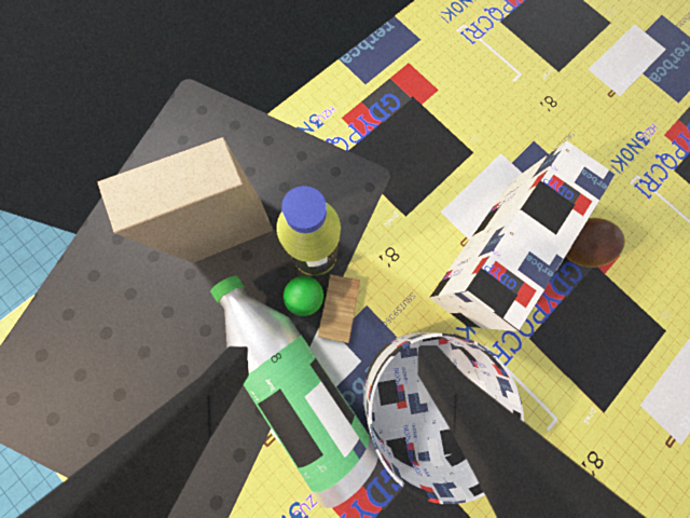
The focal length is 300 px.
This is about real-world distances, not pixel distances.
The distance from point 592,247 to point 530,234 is 11.4 centimetres.
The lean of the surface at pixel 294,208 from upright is 90°.
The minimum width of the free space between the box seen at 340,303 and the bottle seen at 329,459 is 1.8 centimetres.
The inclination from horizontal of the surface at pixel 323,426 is 19°.
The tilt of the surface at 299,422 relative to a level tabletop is 6°.
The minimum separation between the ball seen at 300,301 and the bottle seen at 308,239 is 0.5 centimetres.
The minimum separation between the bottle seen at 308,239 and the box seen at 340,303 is 0.5 centimetres.
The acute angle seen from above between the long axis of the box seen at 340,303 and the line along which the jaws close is 79°.
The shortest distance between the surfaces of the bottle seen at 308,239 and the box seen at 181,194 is 3.2 centimetres.
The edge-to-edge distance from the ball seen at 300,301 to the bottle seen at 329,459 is 0.7 centimetres.
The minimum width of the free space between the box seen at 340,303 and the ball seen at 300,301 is 0.6 centimetres.
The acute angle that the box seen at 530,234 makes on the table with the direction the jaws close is 52°.
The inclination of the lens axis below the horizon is 79°.
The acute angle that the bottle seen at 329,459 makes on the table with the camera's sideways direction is 54°.
